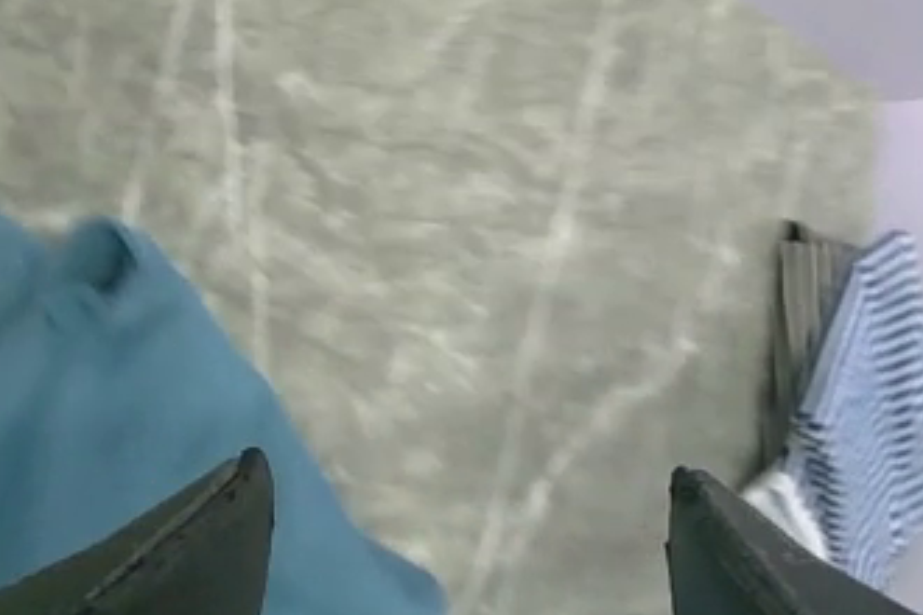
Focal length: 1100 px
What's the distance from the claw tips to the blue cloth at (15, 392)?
About 6.0 inches

